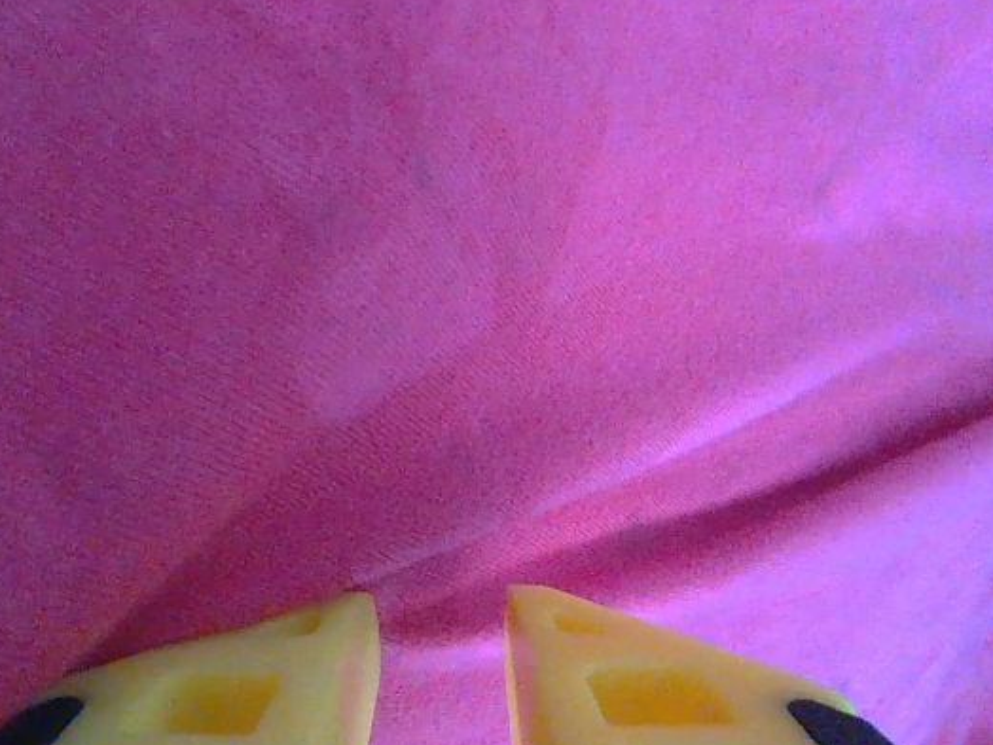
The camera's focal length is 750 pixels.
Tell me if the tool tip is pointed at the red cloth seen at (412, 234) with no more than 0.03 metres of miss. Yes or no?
No
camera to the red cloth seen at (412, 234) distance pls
~0.079 metres
